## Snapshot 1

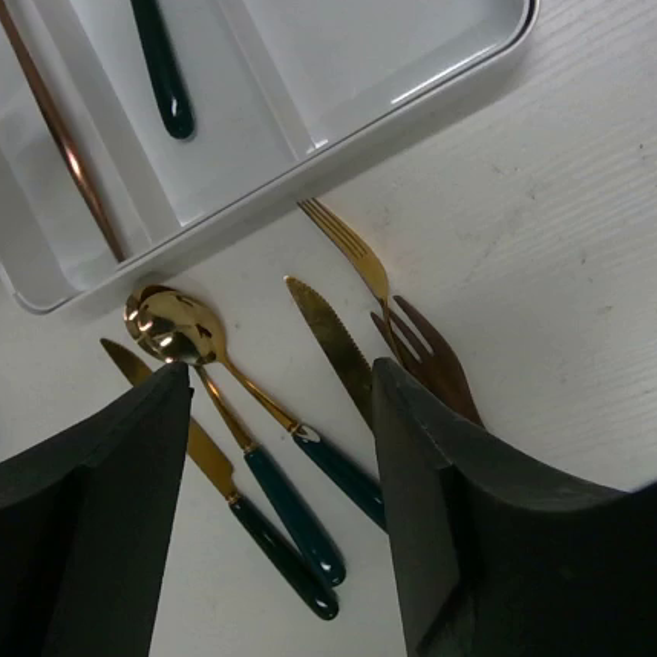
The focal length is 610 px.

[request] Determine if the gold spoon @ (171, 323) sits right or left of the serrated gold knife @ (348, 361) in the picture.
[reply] left
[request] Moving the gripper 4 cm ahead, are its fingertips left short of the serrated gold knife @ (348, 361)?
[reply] yes
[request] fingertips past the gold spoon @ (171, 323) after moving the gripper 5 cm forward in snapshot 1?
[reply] no
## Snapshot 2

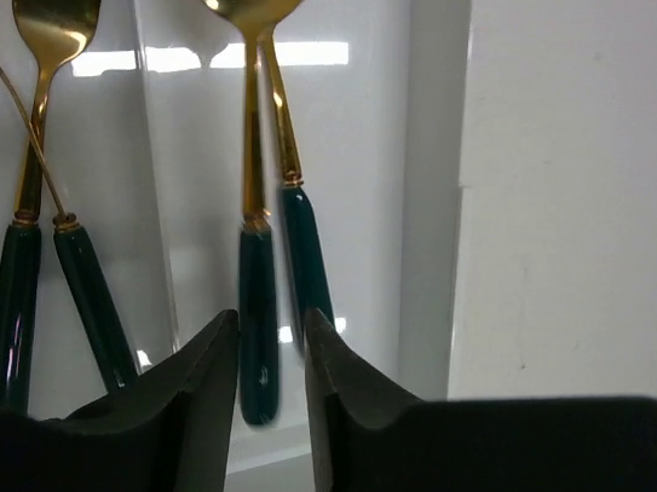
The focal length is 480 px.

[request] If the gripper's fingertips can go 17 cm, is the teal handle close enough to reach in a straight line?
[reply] yes
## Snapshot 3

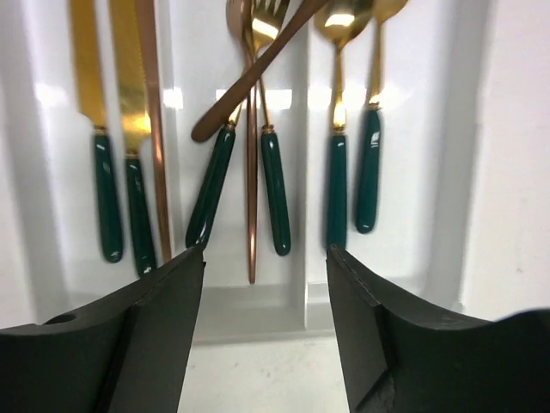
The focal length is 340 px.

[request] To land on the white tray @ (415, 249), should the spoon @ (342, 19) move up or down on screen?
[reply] down
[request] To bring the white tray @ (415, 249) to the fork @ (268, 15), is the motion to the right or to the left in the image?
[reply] left
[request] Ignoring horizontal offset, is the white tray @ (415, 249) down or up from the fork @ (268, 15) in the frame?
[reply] down
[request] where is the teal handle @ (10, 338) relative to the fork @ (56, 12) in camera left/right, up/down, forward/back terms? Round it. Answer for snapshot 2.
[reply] 2 cm left, then 10 cm down, then 2 cm forward
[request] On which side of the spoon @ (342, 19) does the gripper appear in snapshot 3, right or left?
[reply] left
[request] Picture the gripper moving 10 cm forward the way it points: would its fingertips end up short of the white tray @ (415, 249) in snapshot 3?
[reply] no
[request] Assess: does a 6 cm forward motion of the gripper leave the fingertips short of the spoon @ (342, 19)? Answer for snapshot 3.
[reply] yes
